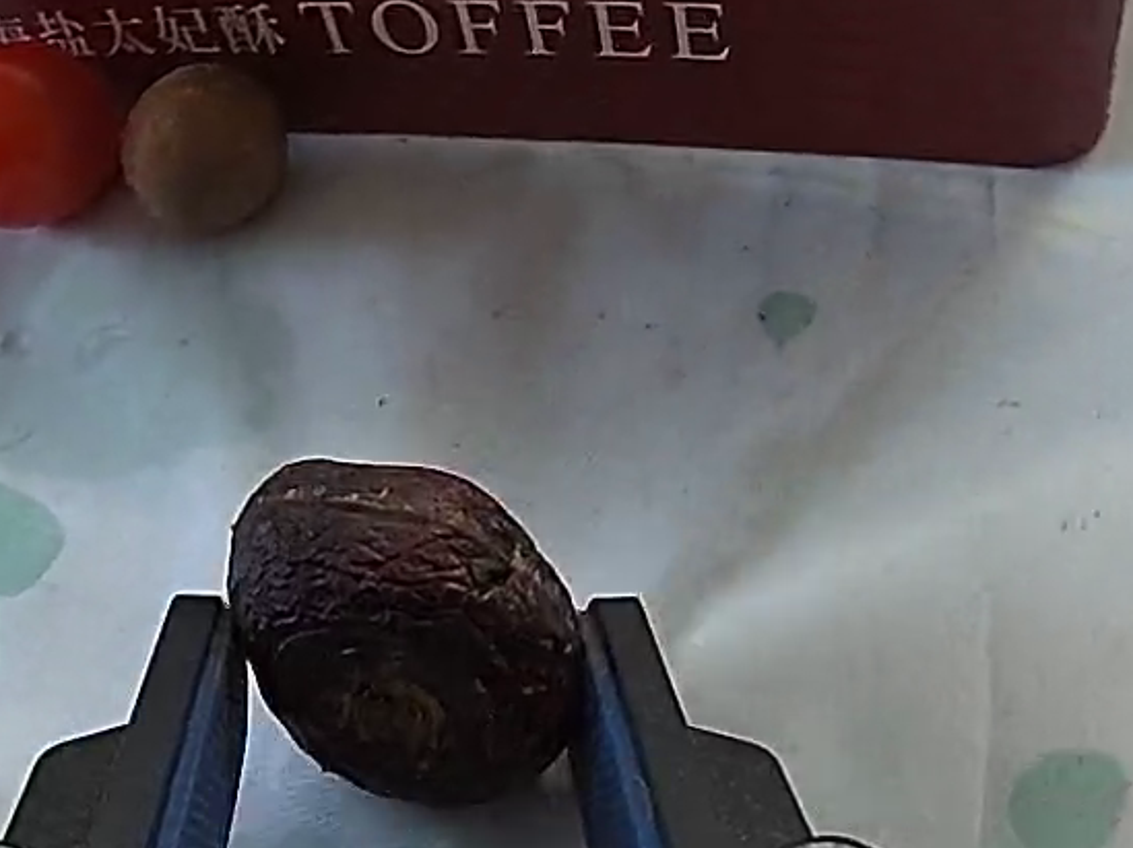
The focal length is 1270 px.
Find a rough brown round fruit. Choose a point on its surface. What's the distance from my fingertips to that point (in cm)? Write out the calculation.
Where the fingertips would meet: at (410, 664), depth ≈ 12.9 cm
Rough brown round fruit: at (205, 151), depth ≈ 17.6 cm
Ahead = object depth - fingertip depth = 17.6 - 12.9 = 4.7 cm
Right of the fingertips ≈ -2.8 cm
Down from the fingertips ≈ -5.9 cm
Straight-line distance = √(ahead² + right² + down²) = √(4.7² + (-2.8)² + (-5.9)²) = 8.0 cm
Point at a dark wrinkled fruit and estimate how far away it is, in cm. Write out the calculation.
Pixel: (411, 636)
Edge pixels: (236, 624), (578, 645)
Size in pixels = √((578 - 236)² + (645 - 624)²) = 343 px
True size ≈ 3.1 cm
Depth = focal length × true size / size in pixels = 1270 × 3.1 / 343 = 11.5 cm
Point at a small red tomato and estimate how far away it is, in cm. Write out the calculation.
Pixel: (21, 124)
Edge pixels: (15, 43), (40, 225)
Size in pixels = √((40 - 15)² + (225 - 43)²) = 184 px
True size ≈ 2.8 cm
Depth = focal length × true size / size in pixels = 1270 × 2.8 / 184 = 19.3 cm
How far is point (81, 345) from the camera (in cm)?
18.0
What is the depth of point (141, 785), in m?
0.09
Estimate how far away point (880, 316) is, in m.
0.15
